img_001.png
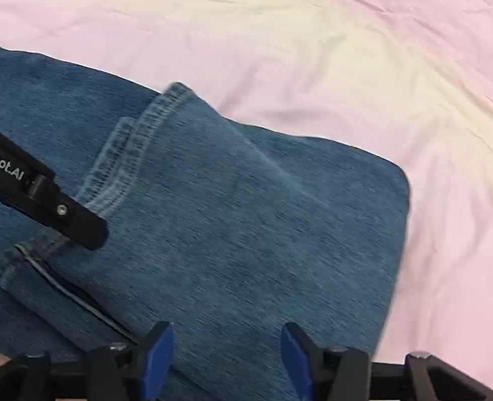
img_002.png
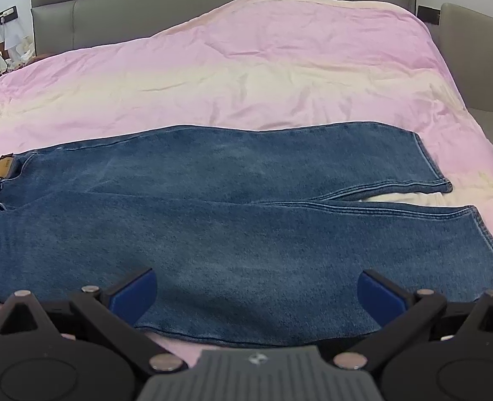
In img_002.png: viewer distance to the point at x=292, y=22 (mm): 885
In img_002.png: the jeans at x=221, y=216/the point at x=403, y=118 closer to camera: jeans at x=221, y=216
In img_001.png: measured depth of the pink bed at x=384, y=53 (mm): 448
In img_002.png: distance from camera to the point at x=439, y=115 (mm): 616
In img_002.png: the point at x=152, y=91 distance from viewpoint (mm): 727
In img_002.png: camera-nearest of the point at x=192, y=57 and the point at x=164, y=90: point at x=164, y=90
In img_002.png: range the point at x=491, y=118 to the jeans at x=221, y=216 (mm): 1254
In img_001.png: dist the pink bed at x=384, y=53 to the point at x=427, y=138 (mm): 146
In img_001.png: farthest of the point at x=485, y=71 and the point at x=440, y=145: point at x=485, y=71
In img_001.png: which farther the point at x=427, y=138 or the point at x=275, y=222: point at x=427, y=138
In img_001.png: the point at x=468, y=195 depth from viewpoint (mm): 340
